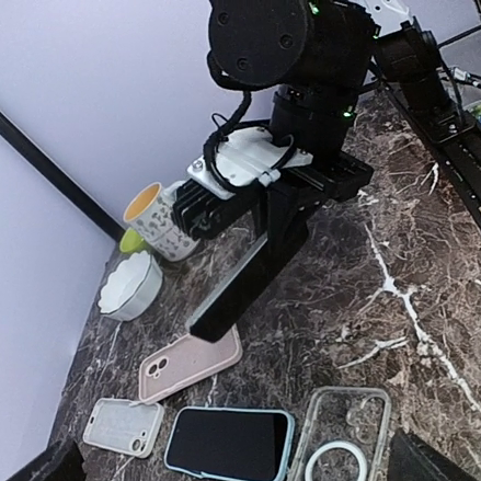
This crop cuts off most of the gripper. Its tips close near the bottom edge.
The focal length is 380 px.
The left-right offset of the pink case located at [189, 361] with respect to the end effector is 53 millimeters left.
The phone located at [240, 446] lies ahead of the gripper tips, along the gripper axis, by 172 millimeters.
From the viewpoint of this photo, the pink case is 461 millimeters away.
I need to move sideways to line up with the phone located at [240, 446], and the move is 9 millimeters right.
